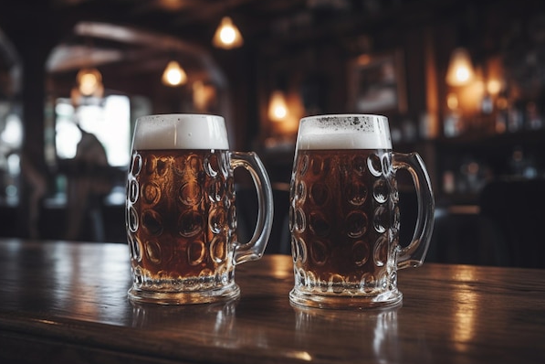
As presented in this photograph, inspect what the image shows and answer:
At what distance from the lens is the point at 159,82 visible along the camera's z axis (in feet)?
37.1

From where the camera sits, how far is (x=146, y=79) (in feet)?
37.5

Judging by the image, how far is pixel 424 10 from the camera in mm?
5901

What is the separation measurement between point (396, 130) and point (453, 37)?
1048mm

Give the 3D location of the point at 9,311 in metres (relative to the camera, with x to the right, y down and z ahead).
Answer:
(-0.28, 0.14, 0.65)

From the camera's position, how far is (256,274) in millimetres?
965

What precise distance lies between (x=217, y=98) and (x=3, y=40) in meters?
2.99

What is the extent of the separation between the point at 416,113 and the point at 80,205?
3877 millimetres

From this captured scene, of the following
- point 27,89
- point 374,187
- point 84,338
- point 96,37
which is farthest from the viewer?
point 96,37

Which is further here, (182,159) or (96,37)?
(96,37)

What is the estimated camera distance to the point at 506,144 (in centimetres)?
526

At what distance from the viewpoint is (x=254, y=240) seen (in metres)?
0.75

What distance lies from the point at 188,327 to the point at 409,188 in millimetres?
1417

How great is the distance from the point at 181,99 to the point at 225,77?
3.33 metres

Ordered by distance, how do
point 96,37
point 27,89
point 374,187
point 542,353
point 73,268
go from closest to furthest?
1. point 542,353
2. point 374,187
3. point 73,268
4. point 27,89
5. point 96,37

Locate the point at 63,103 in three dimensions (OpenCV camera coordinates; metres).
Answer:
(-3.89, -1.45, 11.30)

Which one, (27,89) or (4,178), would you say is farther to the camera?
(4,178)

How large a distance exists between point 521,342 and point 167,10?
7161 millimetres

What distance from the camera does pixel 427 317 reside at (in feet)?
1.96

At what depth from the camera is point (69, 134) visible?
11.4 meters

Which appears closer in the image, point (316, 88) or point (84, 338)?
point (84, 338)

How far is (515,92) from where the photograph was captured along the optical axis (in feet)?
17.6

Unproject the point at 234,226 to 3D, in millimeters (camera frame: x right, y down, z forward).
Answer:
(-49, 56, 767)
